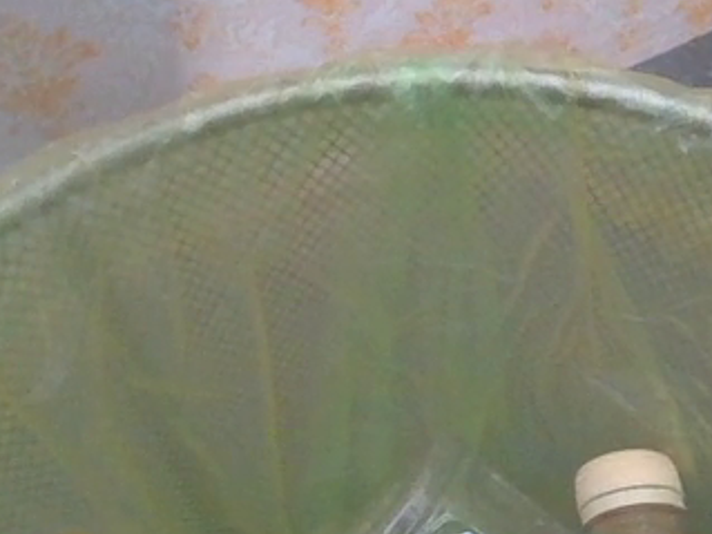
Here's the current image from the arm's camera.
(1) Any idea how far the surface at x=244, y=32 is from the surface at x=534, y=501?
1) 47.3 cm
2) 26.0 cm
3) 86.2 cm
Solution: 2)
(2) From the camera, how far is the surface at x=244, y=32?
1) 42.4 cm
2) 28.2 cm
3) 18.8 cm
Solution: 1)
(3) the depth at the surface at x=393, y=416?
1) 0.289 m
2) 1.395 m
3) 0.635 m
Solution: 1)
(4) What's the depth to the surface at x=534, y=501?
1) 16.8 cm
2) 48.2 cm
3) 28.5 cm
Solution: 3)
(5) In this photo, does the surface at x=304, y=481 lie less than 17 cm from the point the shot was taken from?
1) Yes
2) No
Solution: 2)
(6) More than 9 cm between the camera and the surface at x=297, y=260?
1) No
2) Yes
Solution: 2)
